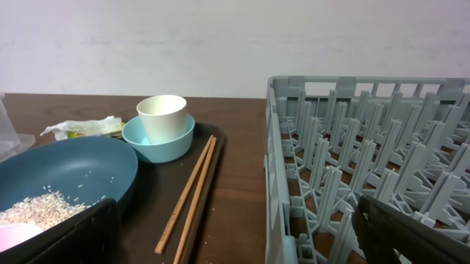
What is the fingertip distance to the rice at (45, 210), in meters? 0.322 m
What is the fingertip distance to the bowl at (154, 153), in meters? 0.298 m
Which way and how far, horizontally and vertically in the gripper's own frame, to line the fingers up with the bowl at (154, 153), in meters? 0.122 m to the left, then 0.113 m down
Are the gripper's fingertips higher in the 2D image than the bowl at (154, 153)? no
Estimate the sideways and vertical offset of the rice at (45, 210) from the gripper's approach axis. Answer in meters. 0.240 m to the left, then 0.146 m down
